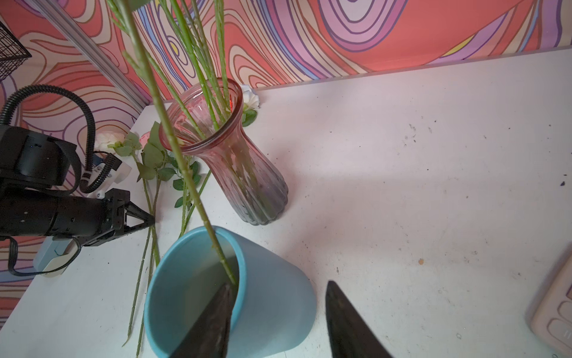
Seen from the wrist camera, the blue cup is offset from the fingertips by 0.3 cm left.
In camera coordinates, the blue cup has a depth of 14.7 cm.
